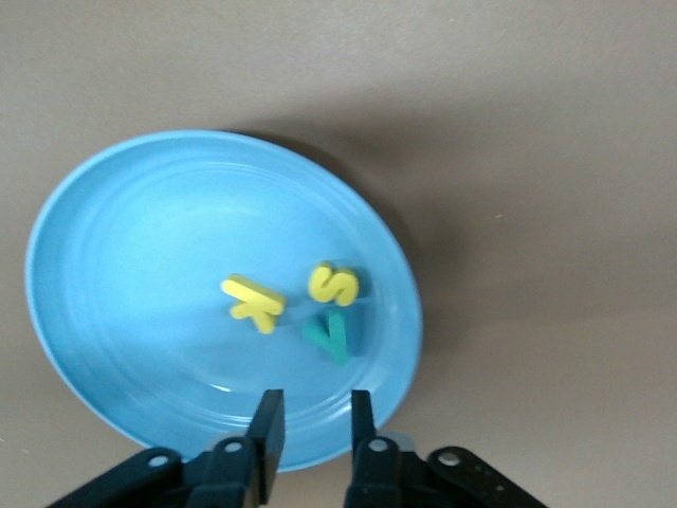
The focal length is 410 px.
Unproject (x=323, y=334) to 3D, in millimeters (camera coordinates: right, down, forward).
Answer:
(-10, 40, 216)

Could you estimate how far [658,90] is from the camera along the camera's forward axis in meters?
0.174

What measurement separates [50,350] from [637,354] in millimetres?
316

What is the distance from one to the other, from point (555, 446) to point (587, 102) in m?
0.203

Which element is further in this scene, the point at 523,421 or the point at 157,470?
the point at 523,421

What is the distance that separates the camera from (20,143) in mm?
198

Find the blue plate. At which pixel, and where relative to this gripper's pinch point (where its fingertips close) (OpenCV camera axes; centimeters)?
[138, 232], offset (-9.2, -7.5, 4.0)

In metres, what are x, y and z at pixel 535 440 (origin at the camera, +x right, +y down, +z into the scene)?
(0.121, 0.114, 0.253)

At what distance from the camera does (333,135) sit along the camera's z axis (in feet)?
0.619

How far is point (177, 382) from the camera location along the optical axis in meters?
0.239

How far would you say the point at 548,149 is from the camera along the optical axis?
186mm

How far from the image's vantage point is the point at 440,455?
110 millimetres

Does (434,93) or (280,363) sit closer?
(434,93)

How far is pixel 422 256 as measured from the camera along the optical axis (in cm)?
21.0

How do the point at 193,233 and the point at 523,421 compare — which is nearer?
the point at 193,233

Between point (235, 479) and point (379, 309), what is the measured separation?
0.123m

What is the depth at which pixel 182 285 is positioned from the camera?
0.706 feet

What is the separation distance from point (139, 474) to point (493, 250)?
0.175 meters
